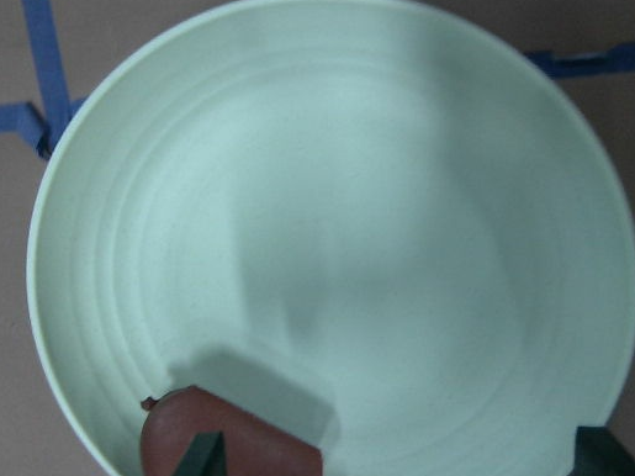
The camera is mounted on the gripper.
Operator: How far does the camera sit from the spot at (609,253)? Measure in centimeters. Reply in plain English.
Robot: The distance between the lens and the spot at (609,253) is 18.1 cm.
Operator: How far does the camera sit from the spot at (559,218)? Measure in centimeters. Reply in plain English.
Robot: The distance between the lens and the spot at (559,218) is 18.9 cm.
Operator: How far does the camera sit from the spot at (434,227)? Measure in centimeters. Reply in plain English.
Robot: The distance between the lens and the spot at (434,227) is 20.1 cm.
